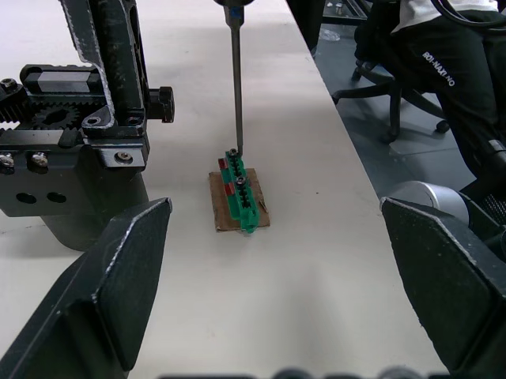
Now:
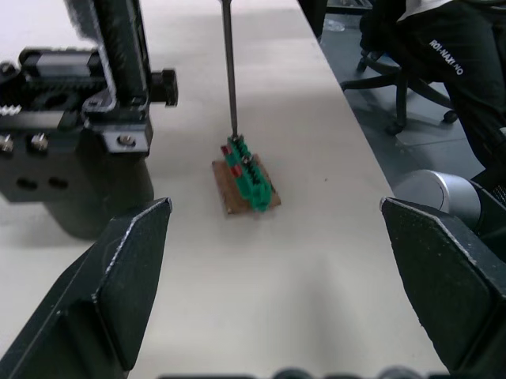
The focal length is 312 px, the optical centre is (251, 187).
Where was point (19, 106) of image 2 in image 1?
[18, 122]
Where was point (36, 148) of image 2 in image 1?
[37, 164]
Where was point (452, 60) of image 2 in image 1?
[444, 72]
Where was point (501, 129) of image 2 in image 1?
[491, 142]
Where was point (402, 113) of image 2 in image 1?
[396, 122]
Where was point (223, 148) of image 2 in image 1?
[220, 160]
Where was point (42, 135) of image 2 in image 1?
[42, 153]
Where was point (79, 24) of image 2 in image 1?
[80, 50]
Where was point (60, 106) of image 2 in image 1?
[60, 123]
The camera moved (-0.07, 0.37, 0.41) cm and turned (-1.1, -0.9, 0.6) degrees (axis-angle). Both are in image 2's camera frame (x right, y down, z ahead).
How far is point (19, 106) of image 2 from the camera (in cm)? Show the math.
In image 1: (18, 122)
Lens distortion: small
With the camera's turn undone = (18, 122) rotated by (1.1, 0.9, -0.6) degrees = (24, 119)
Parallax in y = 119 - 106 = 13 px
Pixels from centre = 119 - 187 = -68 px
Depth = (focal length * move down - pixels from centre * move ahead) / parallax = (312 * 0.37 - (-68) * 0.41) / 13 = (115.44 - (-27.88)) / 13 = 143.32 / 13 = 11.0 cm
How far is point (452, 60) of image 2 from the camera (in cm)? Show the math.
In image 1: (444, 72)
Lens distortion: small
With the camera's turn undone = (444, 72) rotated by (1.1, 0.9, -0.6) degrees = (451, 62)
Parallax in y = 62 - 60 = 2 px, too small to triangulate
Estimated depth ~ 90.2 cm
